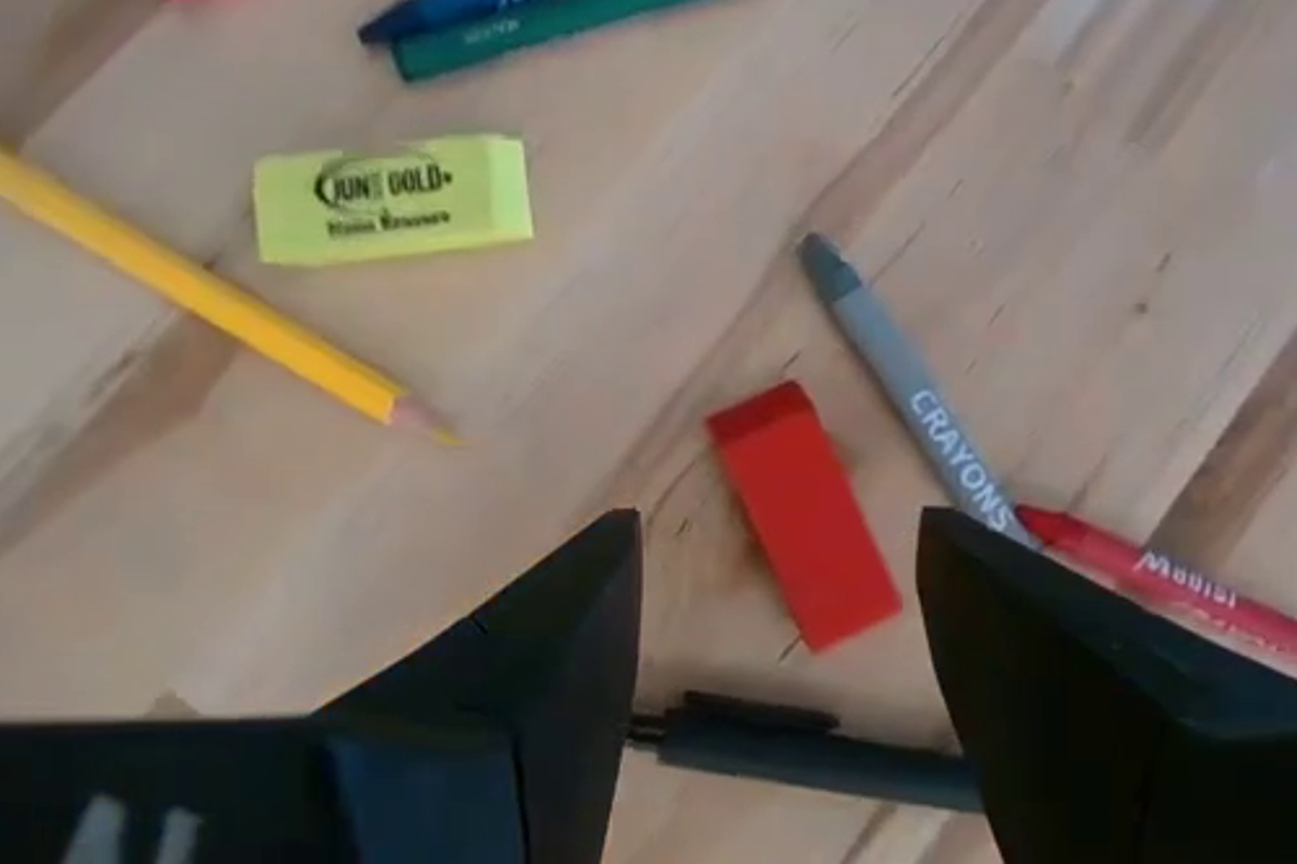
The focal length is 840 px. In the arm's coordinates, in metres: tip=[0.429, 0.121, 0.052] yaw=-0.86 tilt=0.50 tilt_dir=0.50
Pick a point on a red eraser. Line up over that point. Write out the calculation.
Red eraser: at (784, 470)
Spot straight below the gripper: (733, 529)
Error right in the picture: about 0.009 m
Error up in the picture: about 0.011 m
Picture right, in the arm's axes = (cos(yaw), sin(yaw)) = (cos(-0.86), sin(-0.86)) = (0.652, -0.758)
Picture up, in the arm's axes = (-sin(yaw), cos(yaw)) = (0.758, 0.652)
Move = error right * picture right + error up * picture up = 0.009 * (0.652, -0.758) + 0.011 * (0.758, 0.652) = (0.014, 0.000) m
New position = tip + move = (0.429, 0.121) + (0.014, 0.000) = (0.443, 0.121) m
Length of the move = sqrt(0.014^2 + 0.000^2) = 0.014 m
Lined up already (within 0.02 m)? 0.014 < 0.02, so yes
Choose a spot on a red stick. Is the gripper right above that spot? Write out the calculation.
Red stick: at (1142, 569)
Spot straight below the gripper: (733, 529)
Error right in the picture: about 0.085 m
Error up in the picture: about -0.009 m
Picture right, in the arm's axes = (cos(yaw), sin(yaw)) = (cos(-0.86), sin(-0.86)) = (0.652, -0.758)
Picture up, in the arm's axes = (-sin(yaw), cos(yaw)) = (0.758, 0.652)
Move = error right * picture right + error up * picture up = 0.085 * (0.652, -0.758) + (-0.009) * (0.758, 0.652) = (0.049, -0.070) m
New position = tip + move = (0.429, 0.121) + (0.049, -0.070) = (0.478, 0.051) m
Length of the move = sqrt(0.049^2 + (-0.070)^2) = 0.085 m
Lined up (within 0.02 m)? 0.085 >= 0.02, so no
